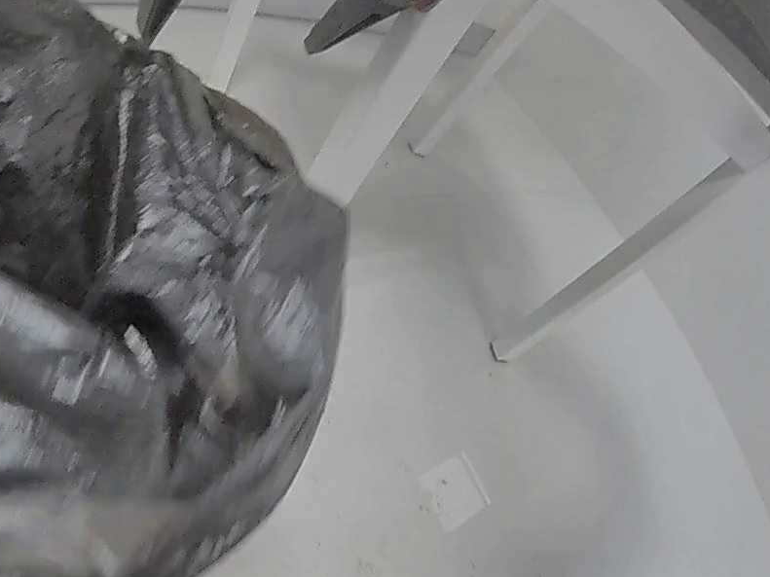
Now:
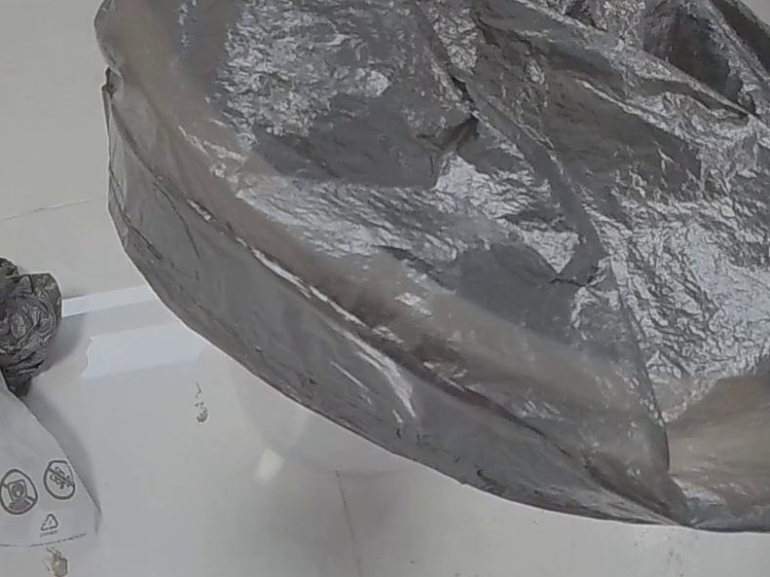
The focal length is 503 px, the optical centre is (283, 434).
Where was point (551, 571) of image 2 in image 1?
out of view
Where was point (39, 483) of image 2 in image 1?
out of view
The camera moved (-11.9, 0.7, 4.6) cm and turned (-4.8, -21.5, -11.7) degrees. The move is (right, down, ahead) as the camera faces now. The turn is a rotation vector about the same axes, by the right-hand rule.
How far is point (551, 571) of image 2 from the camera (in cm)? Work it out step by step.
In image 1: out of view, so can't triangulate
Depth ≈ 33.2 cm
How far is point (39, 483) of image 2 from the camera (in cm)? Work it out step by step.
In image 1: out of view, so can't triangulate
Depth ≈ 26.2 cm
